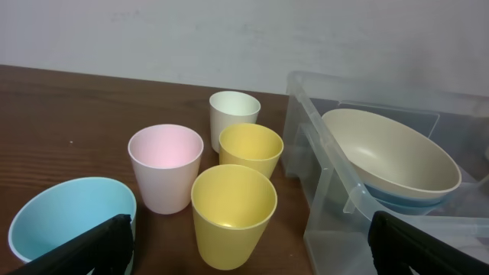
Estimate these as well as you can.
[request] If the picture were mirrored horizontally, on which side of the white cup @ x=234, y=106 would the blue cup @ x=82, y=202 show up, left or right?
[reply] right
[request] If the image were flipped so that left becomes right, which side of the white cup @ x=234, y=106 would the blue cup @ x=82, y=202 be on, left or right?
[reply] right
